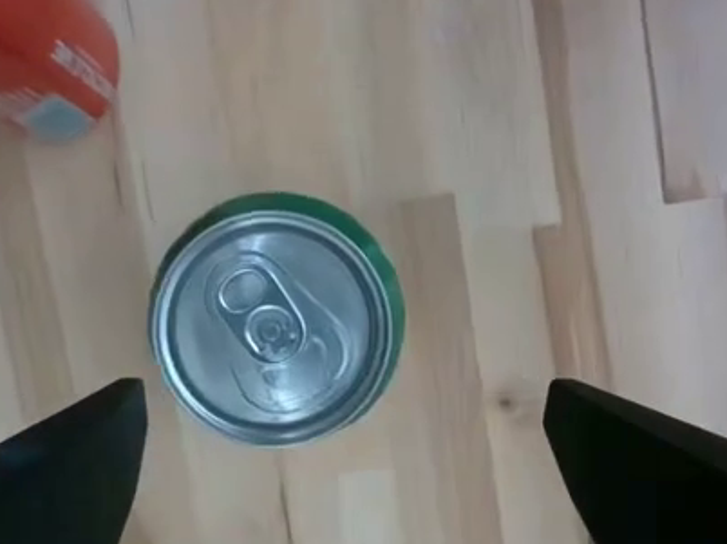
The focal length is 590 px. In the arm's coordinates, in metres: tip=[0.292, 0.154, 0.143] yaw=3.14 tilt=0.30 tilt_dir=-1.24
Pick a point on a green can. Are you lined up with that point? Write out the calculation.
Green can: pixel (272, 324)
Going straight down, the gripper lands at: (365, 381)
Gap right in the picture ≈ -0.020 m
Gap up in the picture ≈ 0.013 m
Picture right, in the arm's axes = (cos(yaw), sin(yaw)) = (cos(3.14), sin(3.14)) = (-1.000, 0.002)
Picture up, in the arm's axes = (-sin(yaw), cos(yaw)) = (-0.002, -1.000)
Move = gap right * picture right + gap up * picture up = -0.020 * (-1.000, 0.002) + 0.013 * (-0.002, -1.000) = (0.020, -0.013) m
Goal = tip + move = (0.292, 0.154) + (0.020, -0.013) = (0.312, 0.141) m
Distance to move = sqrt(0.020^2 + (-0.013)^2) = 0.024 m
Lined up (within 0.02 m)? 0.024 >= 0.02, so no
